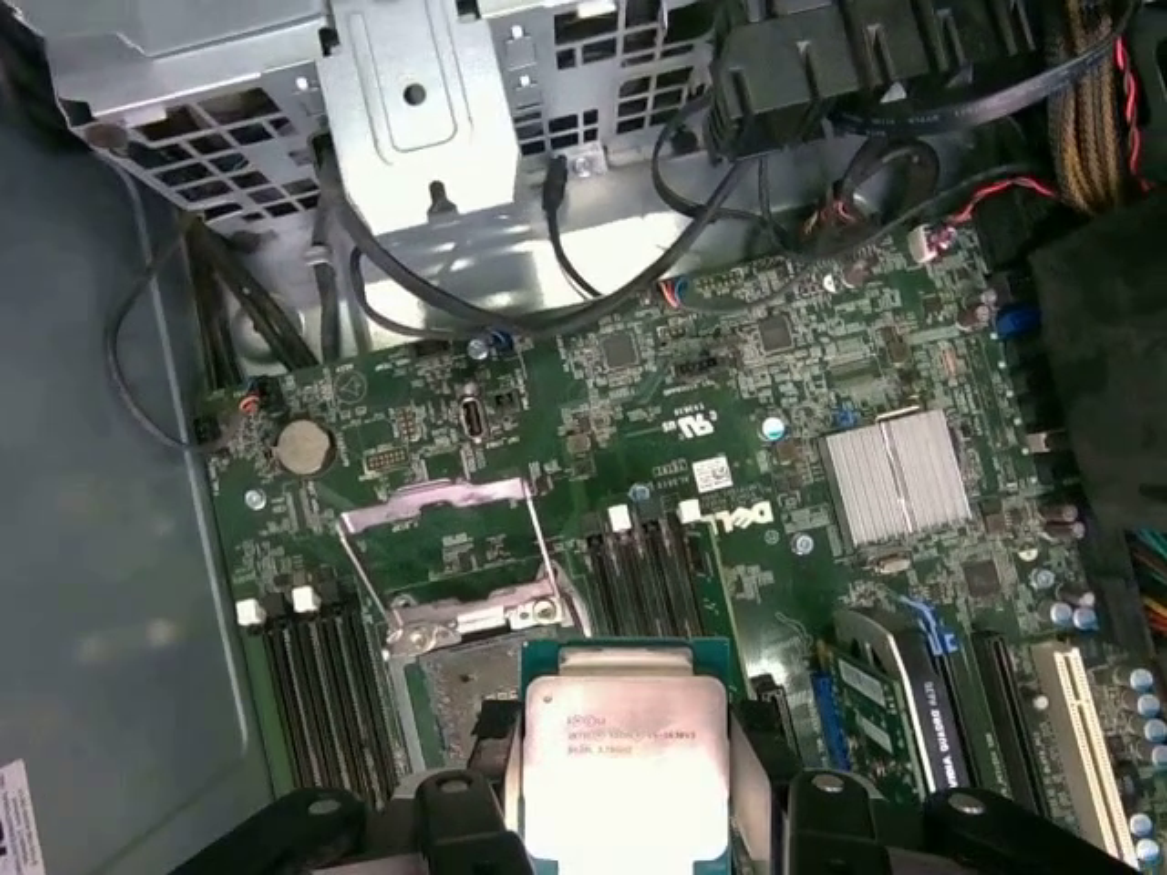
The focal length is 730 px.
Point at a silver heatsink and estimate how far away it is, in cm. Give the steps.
Position in the image: (894, 469)
Opposite edges: (837, 493), (957, 462)
Span in pixels = √((957 - 837)² + (493 - 462)²) = 124 px
True span ≈ 4.4 cm
Depth = focal length · true span / span in pixels = 730 · 4.4 / 124 = 25.9 cm
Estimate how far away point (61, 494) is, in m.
0.199
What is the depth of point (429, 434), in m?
0.272
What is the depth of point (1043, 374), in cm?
25.7
